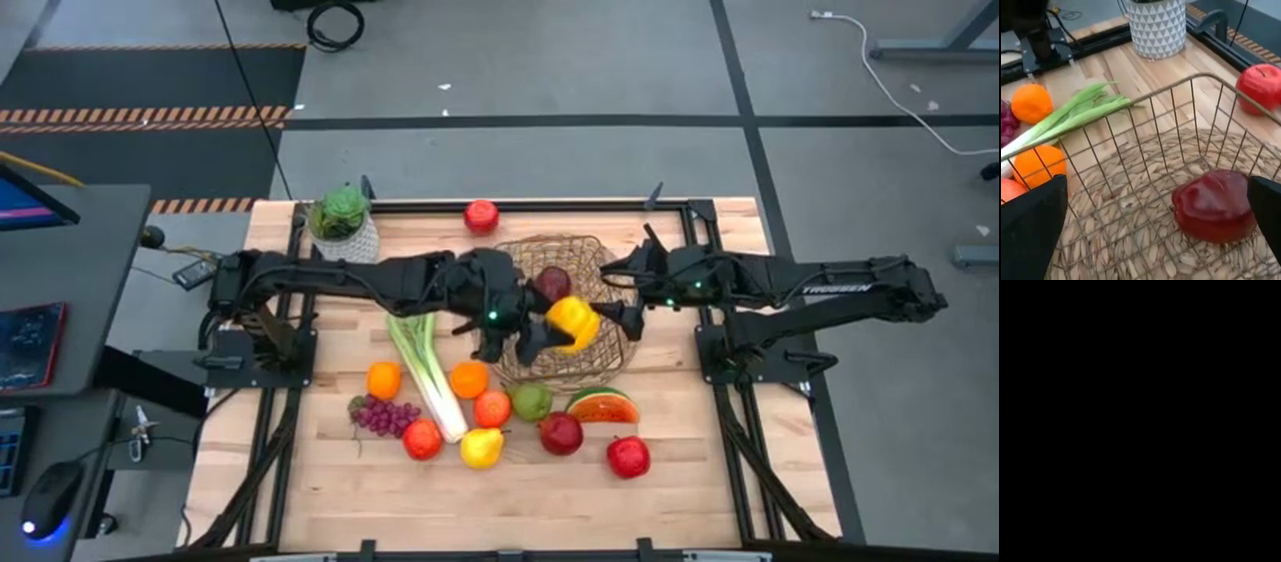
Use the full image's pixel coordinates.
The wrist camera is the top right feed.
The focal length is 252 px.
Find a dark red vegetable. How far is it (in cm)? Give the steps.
Position in the image: (1214, 205)
Endpoints: (1206, 173), (1219, 244)
Size in pixels = sqrt((1219 - 1206)**2 + (244 - 173)**2) = 72 px
Real size ~ 7.5 cm
Depth = focal length * real size / size in pixels = 252 * 7.5 / 72 = 26.2 cm
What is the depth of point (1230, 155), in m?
0.372
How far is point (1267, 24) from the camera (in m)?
2.239
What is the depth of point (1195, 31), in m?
0.610
